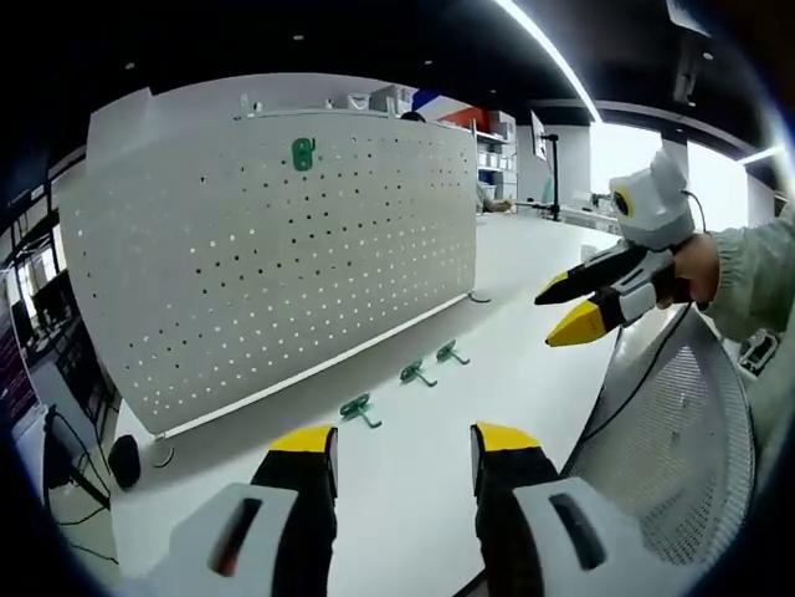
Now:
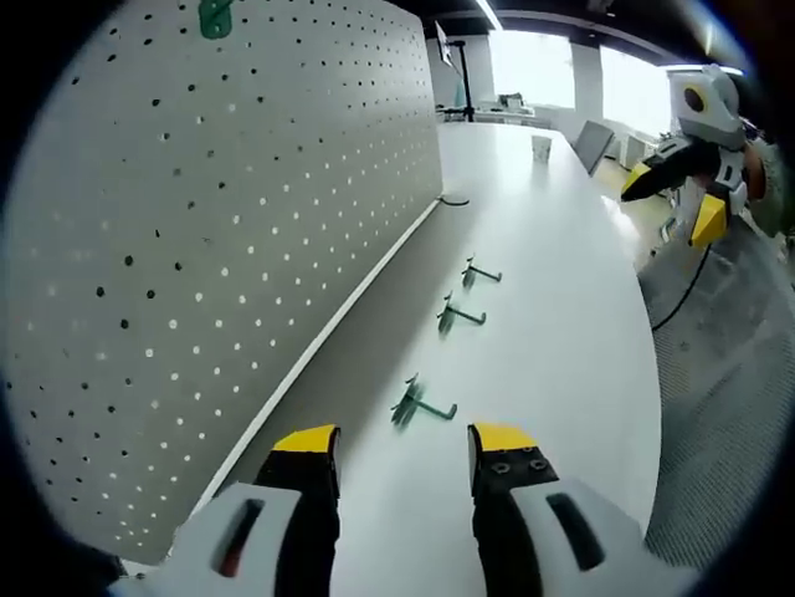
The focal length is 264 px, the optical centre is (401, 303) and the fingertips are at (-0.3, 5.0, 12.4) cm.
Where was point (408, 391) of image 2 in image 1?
[358, 403]
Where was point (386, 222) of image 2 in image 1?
[406, 303]
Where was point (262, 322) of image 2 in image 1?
[283, 342]
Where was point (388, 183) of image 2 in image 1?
[414, 275]
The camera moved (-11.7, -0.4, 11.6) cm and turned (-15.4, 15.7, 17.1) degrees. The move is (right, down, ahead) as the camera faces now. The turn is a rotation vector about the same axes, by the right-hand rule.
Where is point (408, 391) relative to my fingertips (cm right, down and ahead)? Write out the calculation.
In image 1: (358, 403)
Lens distortion: small
Corrected for the turn = (358, 403) rotated by (15.4, -15.7, -17.1) degrees = (307, 351)
Parallax in x = 307 − 408 = -101 px
Pixels from centre = 307 − 401 = -94 px
Depth = (focal length × move right − pixels from centre × move ahead) ÷ parallax = (264 × (-11.7) − (-94) × 11.6) ÷ (-101) = (-3088.8 − (-1090.4)) ÷ (-101) = -1998.4 ÷ (-101) = 19.8 cm
Right of the camera ≈ 0.5 cm
Down from the camera ≈ 6.8 cm
From the fingertips = (right, down, depth) − fingertips = (0.5, 6.8, 19.8) − (-0.3, 5.0, 12.4) = (0.8, 1.8, 7.4) cm
Between the fingers? no
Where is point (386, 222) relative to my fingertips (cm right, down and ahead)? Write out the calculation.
In image 1: (406, 303)
Lens distortion: small
Corrected for the turn = (406, 303) rotated by (15.4, -15.7, -17.1) degrees = (320, 239)
Parallax in x = 320 − 386 = -66 px
Pixels from centre = 320 − 401 = -81 px
Depth = (focal length × move right − pixels from centre × move ahead) ÷ parallax = (264 × (-11.7) − (-81) × 11.6) ÷ (-66) = (-3088.8 − (-939.6)) ÷ (-66) = -2149.2 ÷ (-66) = 32.6 cm
Right of the camera ≈ -1.9 cm
Down from the camera ≈ -10.4 cm
From the fingertips = (right, down, depth) − fingertips = (-1.9, -10.4, 32.6) − (-0.3, 5.0, 12.4) = (-1.6, -15.4, 20.2) cm
Between the fingers? no
